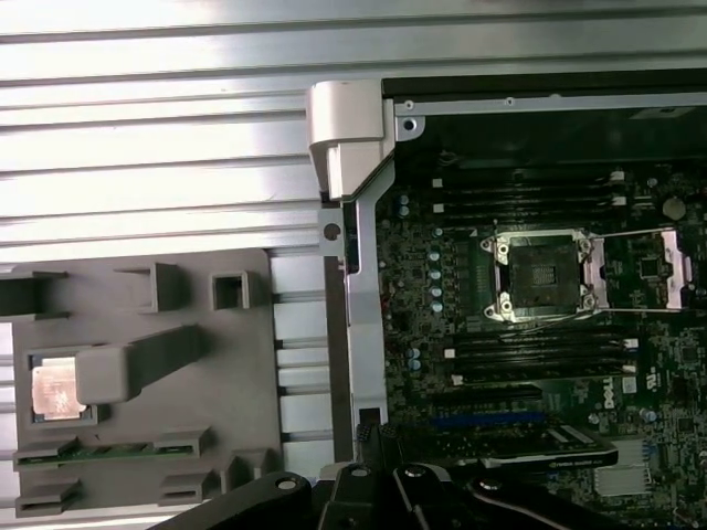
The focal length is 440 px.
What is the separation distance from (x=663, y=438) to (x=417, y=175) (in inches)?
11.81

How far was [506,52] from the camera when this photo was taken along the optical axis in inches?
15.18

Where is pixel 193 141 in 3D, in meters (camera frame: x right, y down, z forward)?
(-0.137, -0.112, 0.379)

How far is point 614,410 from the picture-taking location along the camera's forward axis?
360 millimetres

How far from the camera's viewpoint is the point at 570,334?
35.9cm

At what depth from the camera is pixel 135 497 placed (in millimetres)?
362

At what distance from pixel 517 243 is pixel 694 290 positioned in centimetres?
15.6

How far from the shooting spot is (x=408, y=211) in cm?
35.3

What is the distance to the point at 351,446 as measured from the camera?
357mm

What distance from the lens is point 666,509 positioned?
0.358 meters

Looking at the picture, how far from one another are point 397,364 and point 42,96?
0.384 meters

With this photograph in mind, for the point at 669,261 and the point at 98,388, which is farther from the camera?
the point at 669,261

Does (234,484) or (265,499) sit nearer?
(265,499)

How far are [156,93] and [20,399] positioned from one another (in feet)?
0.935

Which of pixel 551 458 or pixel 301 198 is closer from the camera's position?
pixel 551 458

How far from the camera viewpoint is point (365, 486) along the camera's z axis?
103 millimetres

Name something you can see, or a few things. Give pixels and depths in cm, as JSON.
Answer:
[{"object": "case wall", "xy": [363, 332], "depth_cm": 20.7}, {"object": "green memory stick", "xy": [101, 451], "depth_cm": 35.2}, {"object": "motherboard socket", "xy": [544, 277], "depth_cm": 36.0}]

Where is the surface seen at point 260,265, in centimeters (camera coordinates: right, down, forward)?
(-7.8, -0.5, 37.3)
